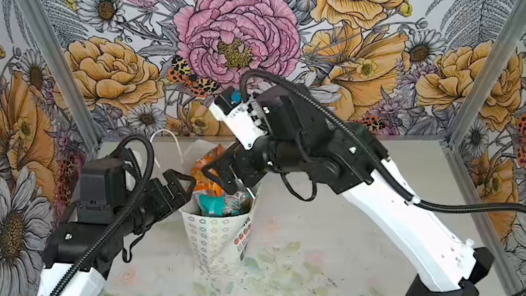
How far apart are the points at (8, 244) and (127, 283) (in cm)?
27.7
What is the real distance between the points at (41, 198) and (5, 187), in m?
0.132
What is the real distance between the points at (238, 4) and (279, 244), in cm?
61.7
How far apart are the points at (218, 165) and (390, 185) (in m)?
0.246
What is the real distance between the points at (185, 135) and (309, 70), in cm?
47.7
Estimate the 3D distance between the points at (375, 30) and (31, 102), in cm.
89.8
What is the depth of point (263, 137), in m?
0.583
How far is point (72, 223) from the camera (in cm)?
54.3
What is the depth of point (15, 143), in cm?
88.7
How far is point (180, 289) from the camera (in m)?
0.913
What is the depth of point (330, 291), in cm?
91.4
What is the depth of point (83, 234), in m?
0.495
